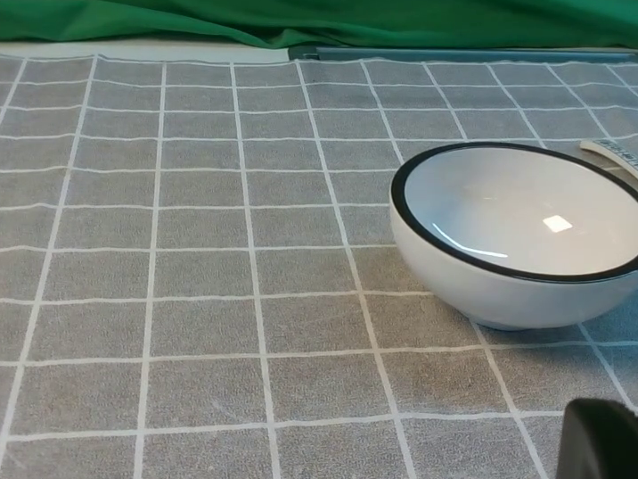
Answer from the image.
So how far away from us is point [383, 222] in this picture? (in cm) Leave out the unit.
42.0
So how far away from us is point [40, 309] in this picture? (in cm) Leave out the unit.
34.4
So how far away from us is point [1, 473] in this picture? (in cm) Leave out the unit.
27.5
So how far away from us is point [512, 277] in this picture? (in cm) Leave out the unit.
30.2
So how far away from us is point [560, 158] in this picture? (in cm) Leave out the unit.
38.3
So how far away from us is point [412, 227] in this picture? (in cm) Leave out the unit.
32.5
